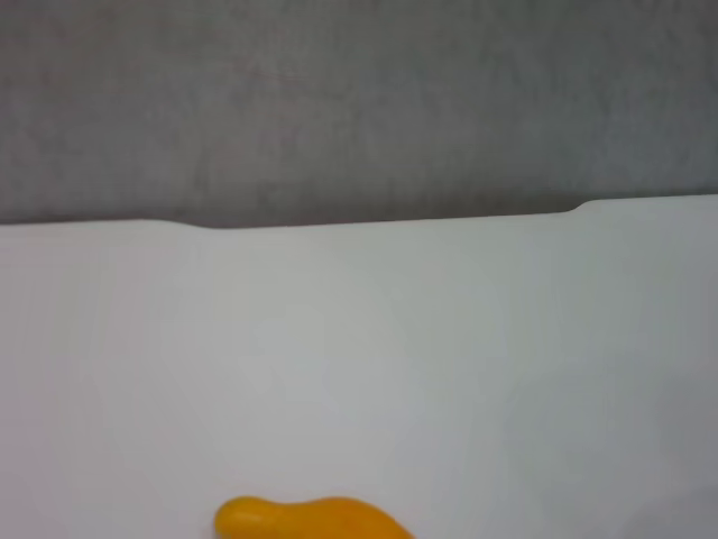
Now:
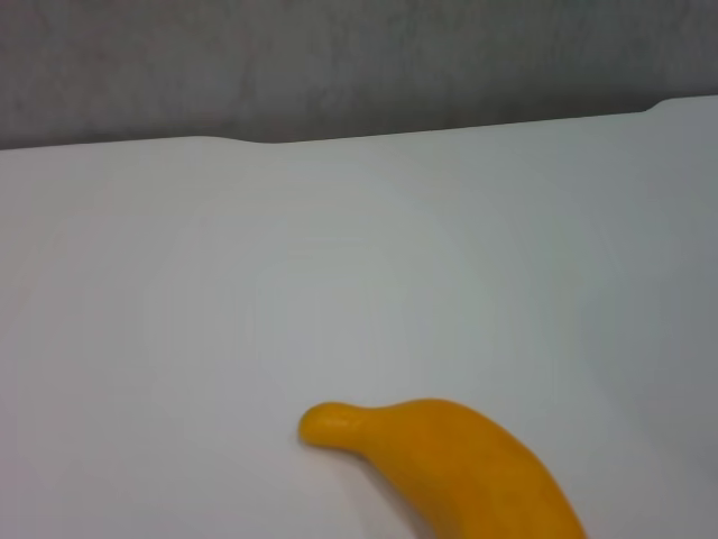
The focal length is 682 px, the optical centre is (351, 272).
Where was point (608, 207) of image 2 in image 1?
[532, 300]
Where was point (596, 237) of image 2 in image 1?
[520, 328]
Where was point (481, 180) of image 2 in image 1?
[416, 271]
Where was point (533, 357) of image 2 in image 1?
[455, 444]
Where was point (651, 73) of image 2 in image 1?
[574, 177]
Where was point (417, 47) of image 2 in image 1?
[360, 148]
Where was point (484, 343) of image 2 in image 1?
[410, 429]
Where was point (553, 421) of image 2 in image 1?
[470, 507]
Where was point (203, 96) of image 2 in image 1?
[157, 185]
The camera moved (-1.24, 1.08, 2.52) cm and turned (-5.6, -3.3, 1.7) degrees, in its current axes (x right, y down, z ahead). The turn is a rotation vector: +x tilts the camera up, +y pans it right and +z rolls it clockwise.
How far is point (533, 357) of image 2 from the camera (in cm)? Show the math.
Same point in image 1: (455, 444)
Lens distortion: small
Corrected for the turn = (455, 444) rotated by (5.6, 3.3, -1.7) degrees = (497, 372)
Disparity in x = 497 - 533 = -36 px
Pixels from centre = 497 - 351 = 146 px
Depth = (focal length * move right - pixels from centre * move ahead) / disparity = (682 * (-1.24) - 146 * 2.52) / (-36) = (-845.68 - 367.92) / (-36) = -1213.6 / (-36) = 33.7 cm
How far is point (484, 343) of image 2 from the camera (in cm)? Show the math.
Same point in image 1: (410, 429)
Lens distortion: small
Corrected for the turn = (410, 429) rotated by (5.6, 3.3, -1.7) degrees = (452, 359)
Disparity in x = 452 - 484 = -32 px
Pixels from centre = 452 - 351 = 101 px
Depth = (focal length * move right - pixels from centre * move ahead) / disparity = (682 * (-1.24) - 101 * 2.52) / (-32) = (-845.68 - 254.52) / (-32) = -1100.2 / (-32) = 34.4 cm
